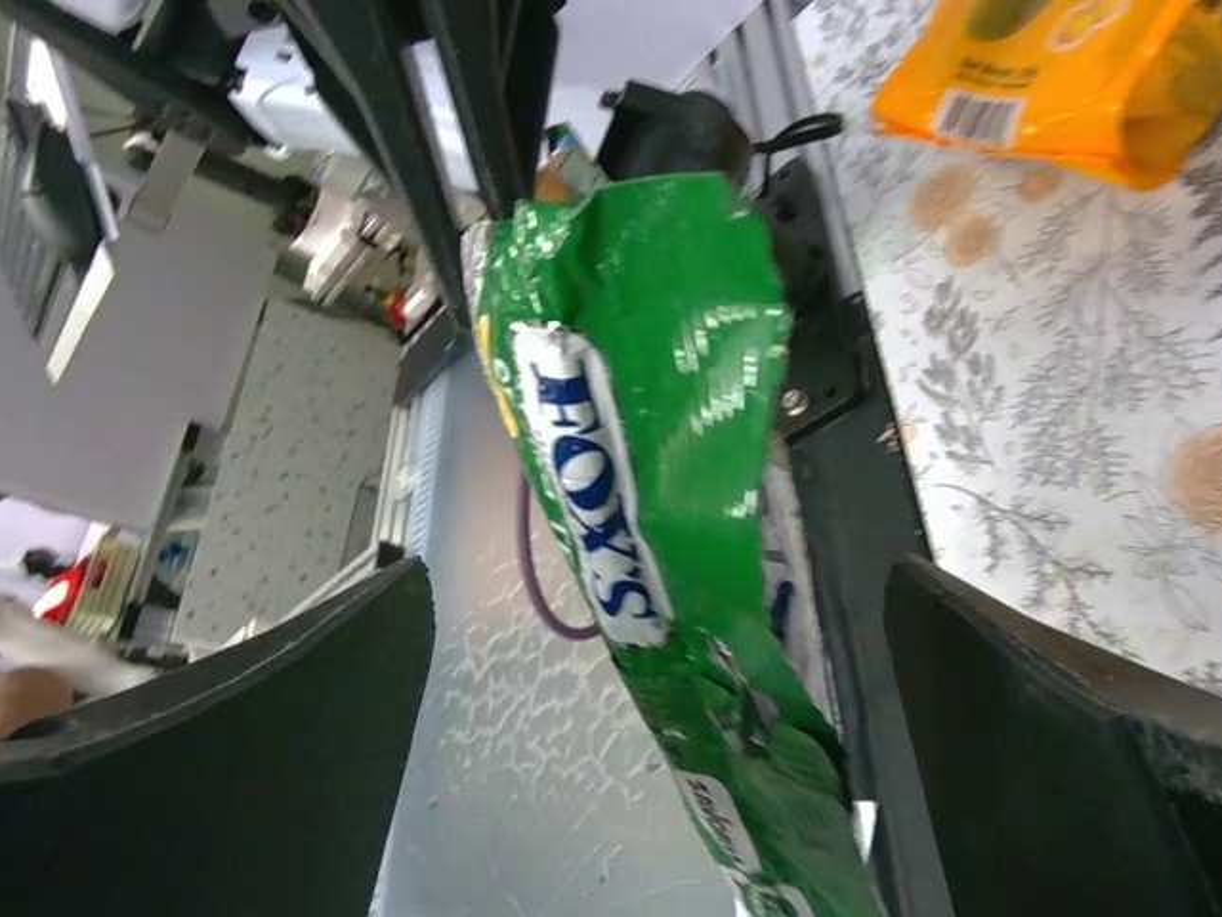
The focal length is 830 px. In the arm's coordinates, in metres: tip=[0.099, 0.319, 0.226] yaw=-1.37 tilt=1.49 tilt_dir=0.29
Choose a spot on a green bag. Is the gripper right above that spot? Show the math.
Green bag: at (623, 281)
Going straight down, the gripper lands at: (1137, 766)
Error right in the image ~ 0.050 m, after correcting for the viewing angle (in raw pixels, the point is left of the landing spot)
Error up in the image ~ -0.001 m
Image right, in the arm's axes = (cos(yaw), sin(yaw)) = (cos(-1.37), sin(-1.37)) = (0.199, -0.980)
Image up, in the arm's axes = (-sin(yaw), cos(yaw)) = (0.980, 0.199)
Move = error right * image right + error up * image up = 0.050 * (0.199, -0.980) + (-0.001) * (0.980, 0.199) = (0.009, -0.049) m
Target = tip + move = (0.099, 0.319) + (0.009, -0.049) = (0.108, 0.270) m
Length of the move = sqrt(0.009**2 + (-0.049)**2) = 0.050 m
Lined up (within 0.02 m)? 0.050 >= 0.02, so no
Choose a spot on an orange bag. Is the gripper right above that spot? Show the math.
Orange bag: at (1085, 85)
Going straight down, the gripper lands at: (1137, 766)
Error right in the image ~ 0.076 m, after correcting for the viewing angle (in raw pixels, the point is left of the landing spot)
Error up in the image ~ 0.230 m
Image right, in the arm's axes = (cos(yaw), sin(yaw)) = (cos(-1.37), sin(-1.37)) = (0.199, -0.980)
Image up, in the arm's axes = (-sin(yaw), cos(yaw)) = (0.980, 0.199)
Move = error right * image right + error up * image up = 0.076 * (0.199, -0.980) + 0.230 * (0.980, 0.199) = (0.241, -0.029) m
Target = tip + move = (0.099, 0.319) + (0.241, -0.029) = (0.340, 0.290) m
Length of the move = sqrt(0.241**2 + (-0.029)**2) = 0.243 m
Lined up (within 0.02 m)? 0.243 >= 0.02, so no
